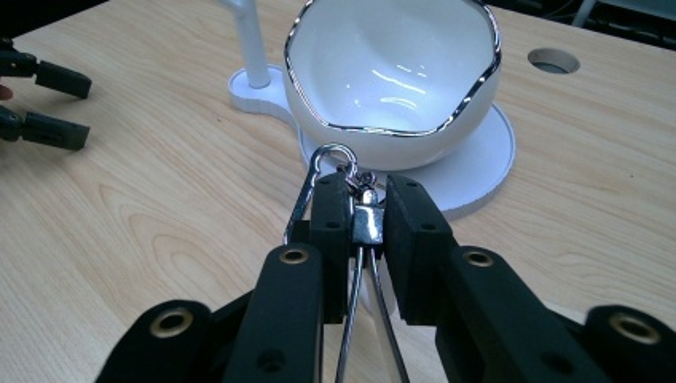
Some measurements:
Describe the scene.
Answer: A black gripper holds a shiny metal item with a hook-like loop over a light wood-grain table. Behind it, a white bowl with a shiny wavy rim sits on a round white base with an upright post. Part of another black gripper shows at the left edge, and there is a round hole in the table at the upper right.
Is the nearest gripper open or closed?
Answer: Closed on a metal item
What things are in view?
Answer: Bowl, round stand, shiny metal item, black grippers, wooden table
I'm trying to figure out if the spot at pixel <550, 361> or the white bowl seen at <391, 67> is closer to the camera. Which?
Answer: The spot at pixel <550, 361>.
